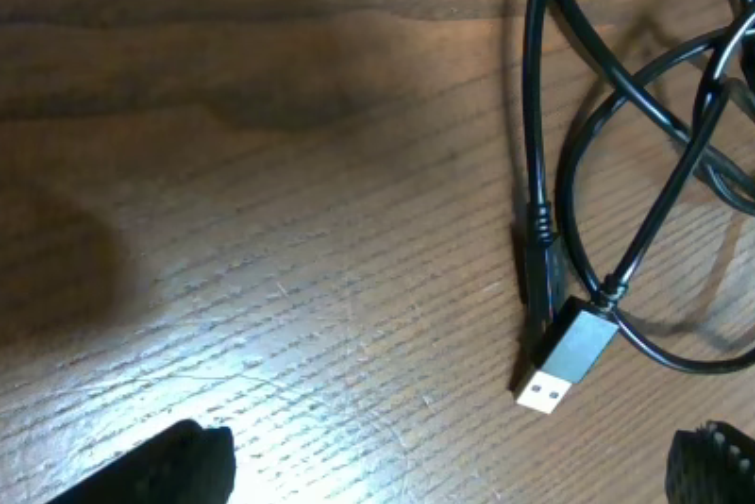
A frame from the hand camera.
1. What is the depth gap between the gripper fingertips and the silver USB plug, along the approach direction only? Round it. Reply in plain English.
It's 6 centimetres.
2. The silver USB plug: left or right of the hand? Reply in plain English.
right
